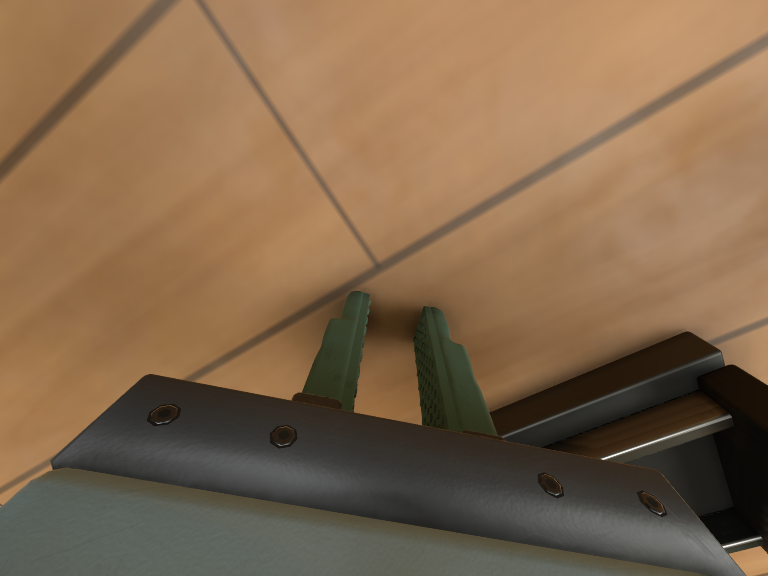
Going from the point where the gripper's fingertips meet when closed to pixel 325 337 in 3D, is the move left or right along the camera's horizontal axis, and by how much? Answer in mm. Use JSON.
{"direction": "left", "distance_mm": 24}

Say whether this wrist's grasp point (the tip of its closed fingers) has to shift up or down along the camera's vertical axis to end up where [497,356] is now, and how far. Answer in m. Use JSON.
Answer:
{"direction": "down", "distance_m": 0.021}

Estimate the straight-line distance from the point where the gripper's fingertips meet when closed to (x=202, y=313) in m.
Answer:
0.095

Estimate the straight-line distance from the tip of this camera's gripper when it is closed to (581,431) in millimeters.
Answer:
112

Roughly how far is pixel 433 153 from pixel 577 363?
0.129 metres

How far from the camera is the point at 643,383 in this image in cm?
14.2

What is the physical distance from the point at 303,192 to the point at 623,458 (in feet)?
0.606

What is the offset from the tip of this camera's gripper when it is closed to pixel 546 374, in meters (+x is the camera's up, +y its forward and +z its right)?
(-0.032, 0.012, 0.082)

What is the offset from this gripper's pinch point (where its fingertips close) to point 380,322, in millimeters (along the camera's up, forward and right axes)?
(-3, 2, -6)

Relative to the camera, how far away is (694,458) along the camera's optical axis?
0.526 feet

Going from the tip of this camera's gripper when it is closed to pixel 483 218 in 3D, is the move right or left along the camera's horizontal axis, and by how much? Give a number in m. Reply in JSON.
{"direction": "right", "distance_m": 0.038}

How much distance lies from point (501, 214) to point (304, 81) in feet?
0.304

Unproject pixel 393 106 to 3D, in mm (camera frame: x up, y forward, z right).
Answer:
(68, 116, 4)

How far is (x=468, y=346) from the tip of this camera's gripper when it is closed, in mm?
43

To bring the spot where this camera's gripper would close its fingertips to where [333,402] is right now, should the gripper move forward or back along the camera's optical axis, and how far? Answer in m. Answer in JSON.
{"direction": "back", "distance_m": 0.076}

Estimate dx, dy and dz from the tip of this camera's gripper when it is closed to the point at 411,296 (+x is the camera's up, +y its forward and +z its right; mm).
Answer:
(10, -5, 9)

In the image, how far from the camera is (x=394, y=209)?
13.1cm

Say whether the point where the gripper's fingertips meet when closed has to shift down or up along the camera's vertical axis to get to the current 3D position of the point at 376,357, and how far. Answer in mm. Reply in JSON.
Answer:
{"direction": "down", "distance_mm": 22}

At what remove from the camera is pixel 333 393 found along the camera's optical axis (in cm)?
8.3

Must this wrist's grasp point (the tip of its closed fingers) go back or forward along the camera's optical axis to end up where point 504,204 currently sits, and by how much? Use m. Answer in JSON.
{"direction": "back", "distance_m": 0.023}
